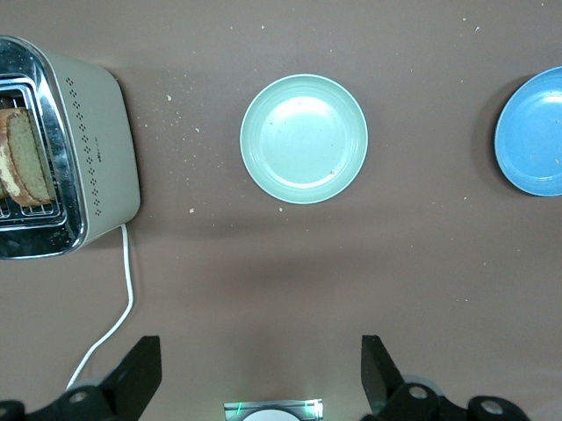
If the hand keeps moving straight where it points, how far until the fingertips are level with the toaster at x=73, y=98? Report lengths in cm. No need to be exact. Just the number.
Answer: 25
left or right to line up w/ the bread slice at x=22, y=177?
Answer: left
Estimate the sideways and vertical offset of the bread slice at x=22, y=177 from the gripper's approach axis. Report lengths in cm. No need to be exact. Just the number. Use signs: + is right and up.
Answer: (-26, 8)
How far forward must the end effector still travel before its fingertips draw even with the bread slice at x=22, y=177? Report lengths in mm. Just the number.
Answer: 194
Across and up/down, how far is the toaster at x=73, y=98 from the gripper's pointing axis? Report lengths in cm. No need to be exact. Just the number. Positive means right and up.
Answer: (-24, 18)
